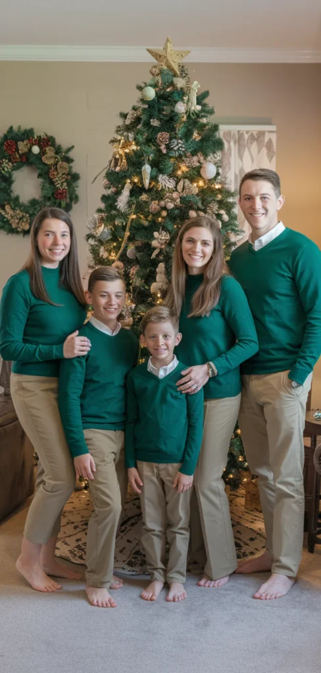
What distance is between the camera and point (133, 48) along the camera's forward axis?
15.6 feet

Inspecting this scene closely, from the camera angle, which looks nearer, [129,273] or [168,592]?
[168,592]

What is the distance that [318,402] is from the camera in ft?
15.9

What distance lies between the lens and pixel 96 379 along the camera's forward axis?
7.79 ft

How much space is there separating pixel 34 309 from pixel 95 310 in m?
0.24

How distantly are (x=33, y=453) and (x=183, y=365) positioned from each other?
67.4 inches

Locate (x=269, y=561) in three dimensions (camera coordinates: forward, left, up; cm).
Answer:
(259, -47, -97)

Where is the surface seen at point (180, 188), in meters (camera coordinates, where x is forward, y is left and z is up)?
(2.79, -0.09, 0.69)

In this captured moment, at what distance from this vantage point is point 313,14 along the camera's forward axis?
4105mm

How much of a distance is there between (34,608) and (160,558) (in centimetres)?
52

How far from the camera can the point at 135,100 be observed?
4867mm

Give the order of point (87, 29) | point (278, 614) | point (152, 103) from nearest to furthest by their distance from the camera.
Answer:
point (278, 614) < point (152, 103) < point (87, 29)

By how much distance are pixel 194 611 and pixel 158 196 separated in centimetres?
179

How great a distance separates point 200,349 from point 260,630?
1046 millimetres

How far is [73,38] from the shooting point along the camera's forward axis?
462 cm

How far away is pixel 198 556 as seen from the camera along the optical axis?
2633 mm

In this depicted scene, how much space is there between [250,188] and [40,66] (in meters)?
3.16

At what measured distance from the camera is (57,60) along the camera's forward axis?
4832 mm

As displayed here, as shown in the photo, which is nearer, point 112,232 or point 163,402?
point 163,402

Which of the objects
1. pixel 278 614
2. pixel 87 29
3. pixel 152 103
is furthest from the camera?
pixel 87 29

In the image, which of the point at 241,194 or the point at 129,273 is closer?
the point at 241,194

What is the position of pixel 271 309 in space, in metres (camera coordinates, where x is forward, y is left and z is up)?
(2.43, -0.45, 0.11)

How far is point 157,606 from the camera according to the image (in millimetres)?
2287
